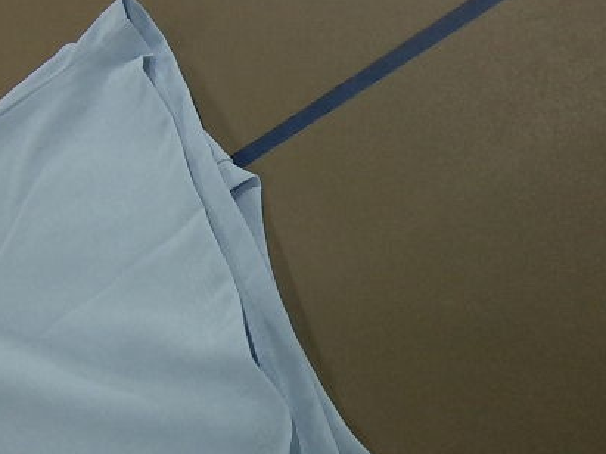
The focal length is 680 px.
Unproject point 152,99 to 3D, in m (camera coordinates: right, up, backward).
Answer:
(-0.081, 0.069, -0.370)

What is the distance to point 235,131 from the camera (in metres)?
0.336

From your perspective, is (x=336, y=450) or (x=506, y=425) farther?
(x=336, y=450)

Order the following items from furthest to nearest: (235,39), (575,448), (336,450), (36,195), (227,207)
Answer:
(36,195)
(235,39)
(227,207)
(336,450)
(575,448)

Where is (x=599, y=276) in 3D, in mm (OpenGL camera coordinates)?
(101, -17, -233)

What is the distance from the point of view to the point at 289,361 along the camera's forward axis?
0.274 m

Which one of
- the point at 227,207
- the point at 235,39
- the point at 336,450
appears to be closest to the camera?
the point at 336,450

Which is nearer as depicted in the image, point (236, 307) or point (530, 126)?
point (530, 126)

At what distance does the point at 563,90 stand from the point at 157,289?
7.71 inches

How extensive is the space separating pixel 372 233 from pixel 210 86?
0.433 ft

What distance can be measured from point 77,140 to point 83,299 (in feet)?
0.333

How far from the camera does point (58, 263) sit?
0.359 m

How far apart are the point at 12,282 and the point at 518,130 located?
27.2 centimetres

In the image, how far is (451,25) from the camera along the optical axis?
11.77 inches

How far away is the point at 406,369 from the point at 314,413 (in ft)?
0.130

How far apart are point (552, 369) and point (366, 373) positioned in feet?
0.221

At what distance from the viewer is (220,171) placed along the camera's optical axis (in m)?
0.329

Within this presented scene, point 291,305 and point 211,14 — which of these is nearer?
point 291,305

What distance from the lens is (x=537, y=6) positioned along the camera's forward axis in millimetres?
283

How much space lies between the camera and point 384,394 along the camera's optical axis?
9.95 inches

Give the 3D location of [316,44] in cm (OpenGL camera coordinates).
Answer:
(0.6, 8.8, -33.2)

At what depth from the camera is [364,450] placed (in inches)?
9.74

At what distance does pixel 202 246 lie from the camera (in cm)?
31.7
